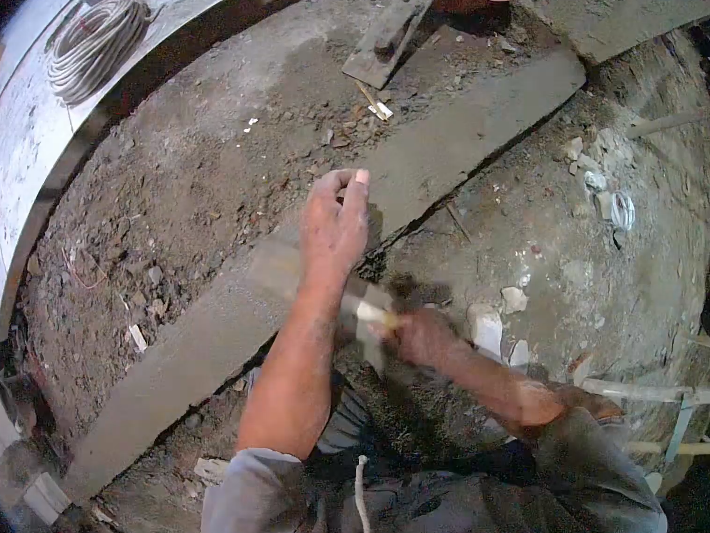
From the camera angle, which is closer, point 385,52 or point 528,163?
point 385,52

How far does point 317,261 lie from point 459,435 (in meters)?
0.266

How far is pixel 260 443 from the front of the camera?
24.6cm

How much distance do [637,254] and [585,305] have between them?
0.428 metres

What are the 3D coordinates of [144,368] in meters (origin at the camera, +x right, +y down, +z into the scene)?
(-0.529, 0.244, 0.538)

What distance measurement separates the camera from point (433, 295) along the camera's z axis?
2.099 ft

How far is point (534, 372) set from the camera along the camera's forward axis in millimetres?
680

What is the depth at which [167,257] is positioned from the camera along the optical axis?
0.550 m

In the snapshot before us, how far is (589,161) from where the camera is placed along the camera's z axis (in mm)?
638

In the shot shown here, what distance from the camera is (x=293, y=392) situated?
0.848 ft

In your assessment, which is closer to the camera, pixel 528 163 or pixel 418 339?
pixel 418 339

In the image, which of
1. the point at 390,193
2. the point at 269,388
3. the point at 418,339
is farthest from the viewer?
the point at 390,193

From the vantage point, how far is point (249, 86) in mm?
538

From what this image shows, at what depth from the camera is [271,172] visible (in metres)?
0.559

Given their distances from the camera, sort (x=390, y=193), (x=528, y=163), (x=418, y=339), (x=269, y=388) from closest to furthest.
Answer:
(x=269, y=388)
(x=418, y=339)
(x=390, y=193)
(x=528, y=163)

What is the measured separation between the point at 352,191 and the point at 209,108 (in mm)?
511

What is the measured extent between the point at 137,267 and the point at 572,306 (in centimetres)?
118.6

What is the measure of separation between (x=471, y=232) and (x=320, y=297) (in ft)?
1.577

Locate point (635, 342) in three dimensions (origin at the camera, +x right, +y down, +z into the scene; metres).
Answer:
(1.218, 0.329, 0.764)

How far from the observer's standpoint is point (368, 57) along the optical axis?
21.07 inches

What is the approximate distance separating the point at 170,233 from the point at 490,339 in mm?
787

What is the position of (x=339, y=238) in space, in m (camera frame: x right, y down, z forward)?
(-0.014, -0.026, 0.265)
